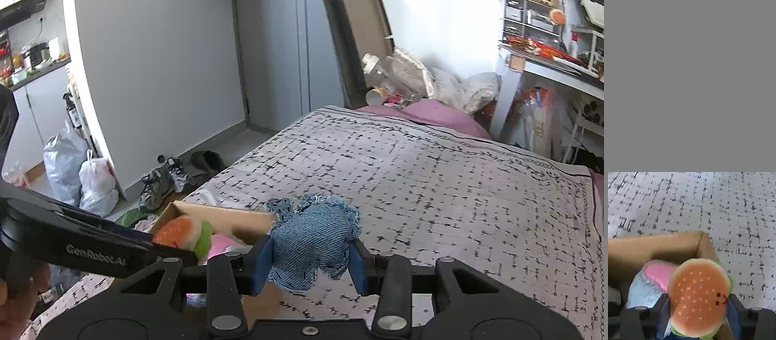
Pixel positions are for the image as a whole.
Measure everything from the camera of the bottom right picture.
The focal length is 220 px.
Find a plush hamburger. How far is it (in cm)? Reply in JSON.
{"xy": [700, 297], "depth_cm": 14.1}
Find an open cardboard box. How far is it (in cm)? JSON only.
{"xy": [640, 246], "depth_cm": 25.7}
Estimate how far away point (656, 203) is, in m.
0.431
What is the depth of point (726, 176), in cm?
56.2
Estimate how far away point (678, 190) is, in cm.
47.7
